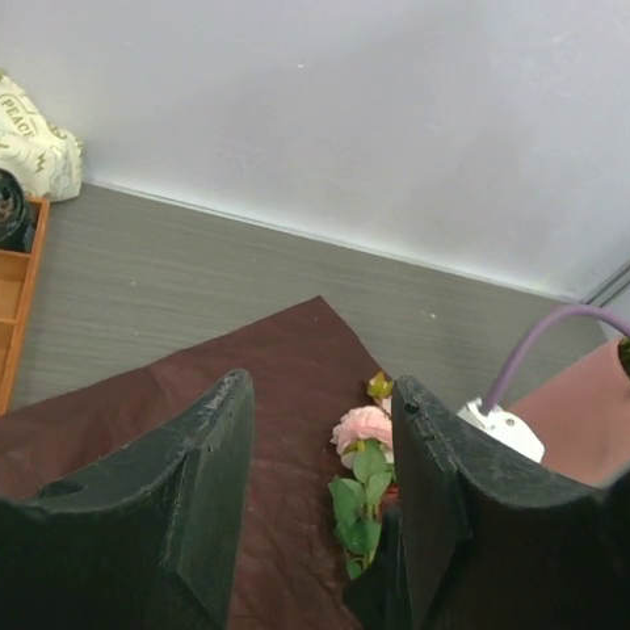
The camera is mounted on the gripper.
[request] From the fingertips, how far forward (along the gripper axis) is the salmon-pink vase? (Unit: centimeters)
[reply] 16.4
[request] How much do the fingers need to go left or right to get in line with the salmon-pink vase? (Unit: centimeters)
[reply] right by 23.7
